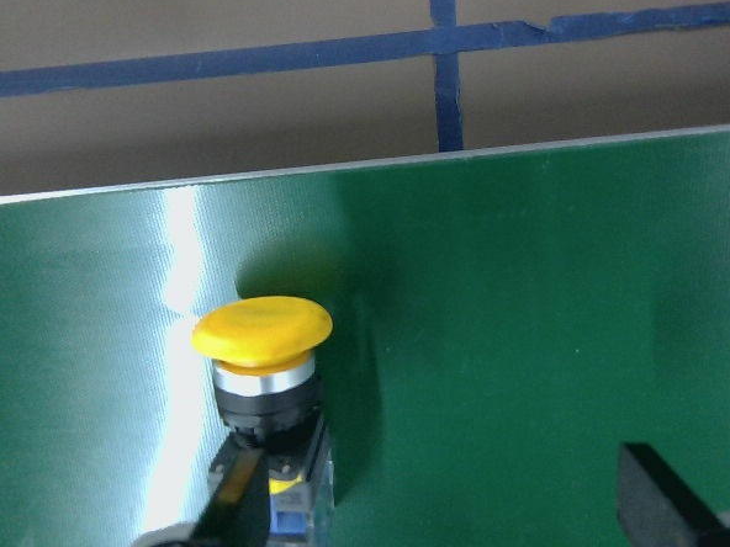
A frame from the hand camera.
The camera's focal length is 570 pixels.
Operator: How far apart are the jaw tips and the yellow button located at x=264, y=332? (Unit: millimeters) Format: JSON
Robot: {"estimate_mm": 61}
